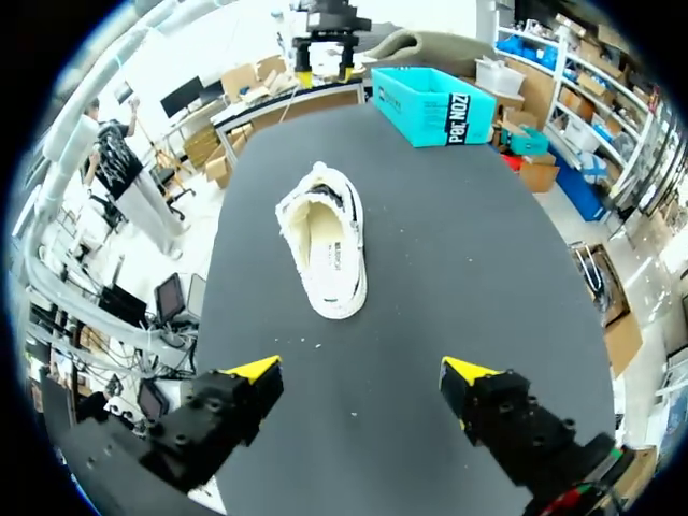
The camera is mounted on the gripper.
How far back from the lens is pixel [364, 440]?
0.215 metres.

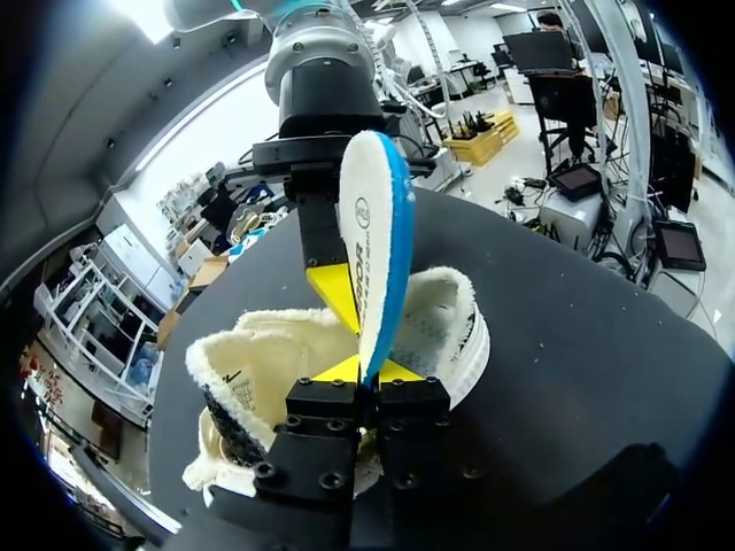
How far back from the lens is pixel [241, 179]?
0.120 metres.

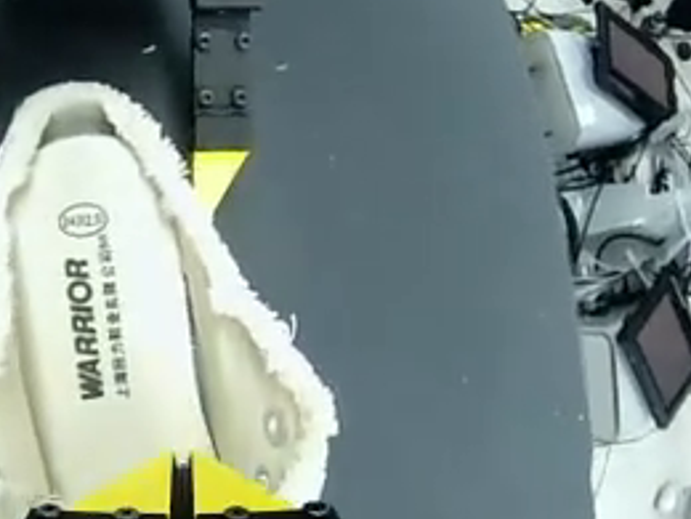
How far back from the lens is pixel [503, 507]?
0.278 metres.

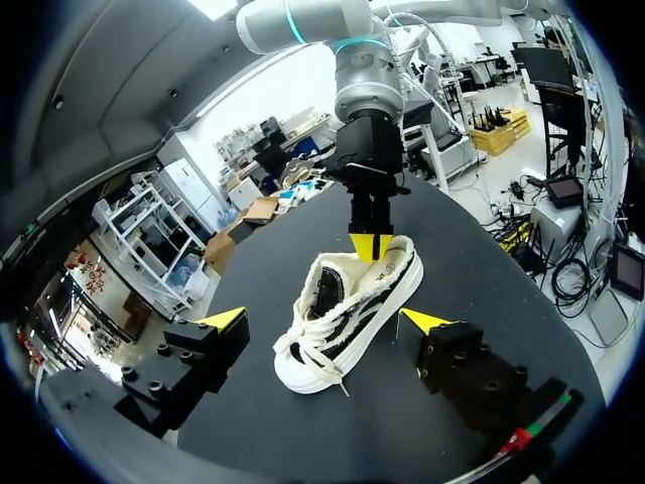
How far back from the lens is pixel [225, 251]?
1.656 metres.

